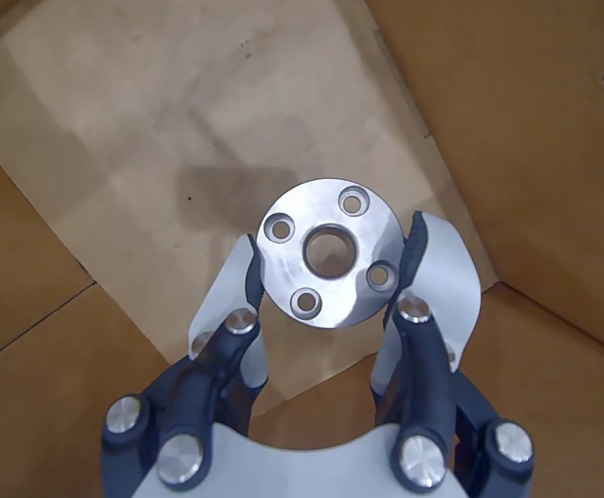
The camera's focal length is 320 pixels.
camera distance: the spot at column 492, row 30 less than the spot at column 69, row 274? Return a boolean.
True
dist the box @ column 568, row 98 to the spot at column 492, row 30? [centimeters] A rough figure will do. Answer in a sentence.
My estimate is 3 cm.
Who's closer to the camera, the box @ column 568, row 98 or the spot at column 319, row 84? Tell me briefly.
Going with the box @ column 568, row 98.
